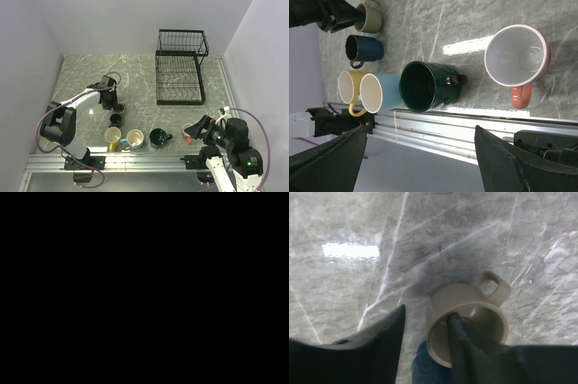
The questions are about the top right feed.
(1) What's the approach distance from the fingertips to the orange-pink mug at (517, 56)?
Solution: 6.2in.
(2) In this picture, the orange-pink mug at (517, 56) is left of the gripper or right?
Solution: Right.
